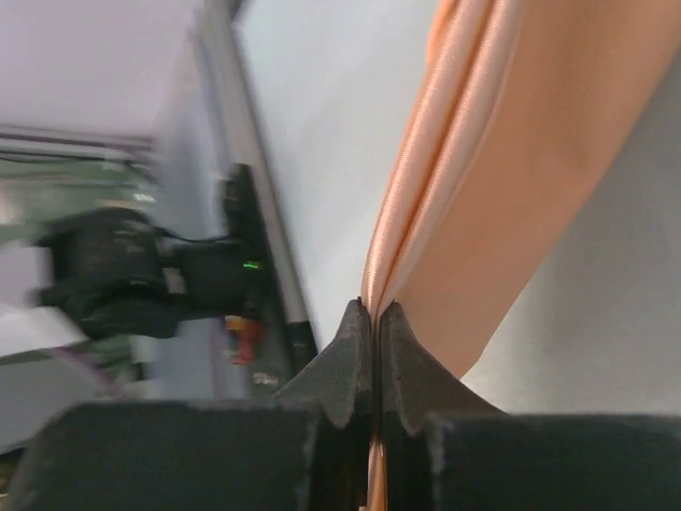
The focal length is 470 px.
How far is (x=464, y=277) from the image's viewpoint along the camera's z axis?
0.155m

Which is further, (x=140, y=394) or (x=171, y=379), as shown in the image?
(x=140, y=394)

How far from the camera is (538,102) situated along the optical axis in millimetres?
144

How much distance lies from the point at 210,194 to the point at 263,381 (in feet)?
0.693

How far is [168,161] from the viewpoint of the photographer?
2.023ft

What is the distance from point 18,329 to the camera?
12.12 inches

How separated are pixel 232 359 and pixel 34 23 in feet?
1.291

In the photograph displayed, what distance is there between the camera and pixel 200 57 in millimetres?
507

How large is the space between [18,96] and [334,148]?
460 millimetres

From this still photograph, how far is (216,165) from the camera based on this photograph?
0.480 metres

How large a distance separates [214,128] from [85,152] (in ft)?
0.895

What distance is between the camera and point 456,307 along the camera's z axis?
0.160m

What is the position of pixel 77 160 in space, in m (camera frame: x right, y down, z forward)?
(-0.350, -0.127, 0.653)

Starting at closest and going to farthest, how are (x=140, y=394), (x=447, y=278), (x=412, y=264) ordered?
(x=412, y=264) < (x=447, y=278) < (x=140, y=394)

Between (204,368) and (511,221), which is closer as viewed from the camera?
(511,221)

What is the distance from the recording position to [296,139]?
1.160 ft

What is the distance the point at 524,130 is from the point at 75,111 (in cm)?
62.2

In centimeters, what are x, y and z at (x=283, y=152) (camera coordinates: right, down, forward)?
(-4.4, -8.1, 36.9)

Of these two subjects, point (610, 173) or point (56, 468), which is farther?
point (610, 173)

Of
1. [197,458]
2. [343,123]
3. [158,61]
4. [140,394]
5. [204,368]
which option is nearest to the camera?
[197,458]

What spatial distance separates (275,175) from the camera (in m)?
0.383

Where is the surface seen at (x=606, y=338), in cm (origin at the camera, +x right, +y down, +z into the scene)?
(10.1, 3.1, 16.6)

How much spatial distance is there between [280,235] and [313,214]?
0.048m
